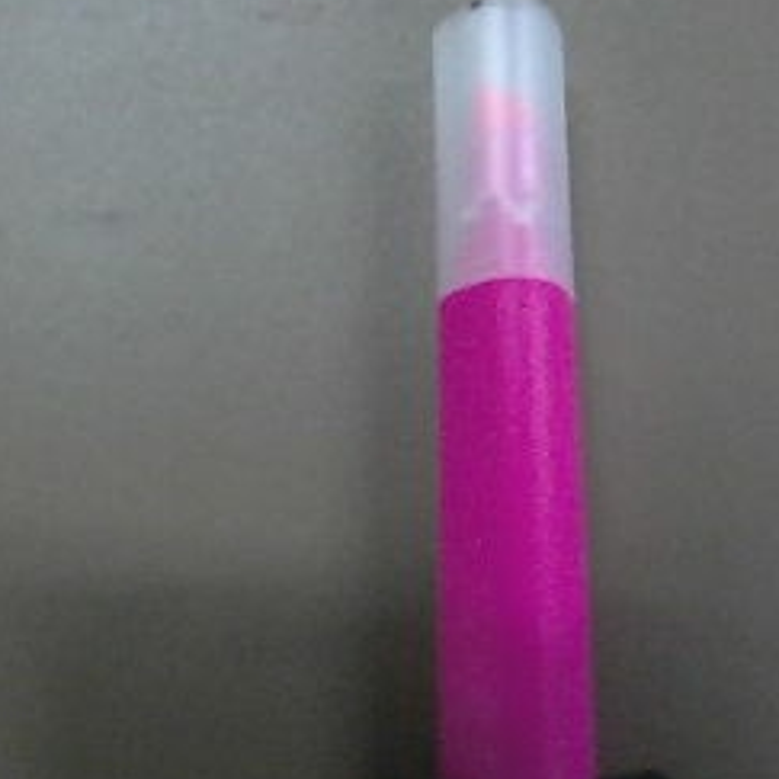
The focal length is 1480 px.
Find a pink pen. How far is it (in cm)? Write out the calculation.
Position in the image: (511, 524)
Edges: (439, 539), (580, 534)
Size in the image = sqrt((580 - 439)^2 + (539 - 534)^2) = 141 px
Physical size ≈ 1.4 cm
Distance = focal length * physical size / size in the image = 1480 * 1.4 / 141 = 14.7 cm
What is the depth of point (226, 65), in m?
0.184
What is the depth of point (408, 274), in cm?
17.4
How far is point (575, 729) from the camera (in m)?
0.144
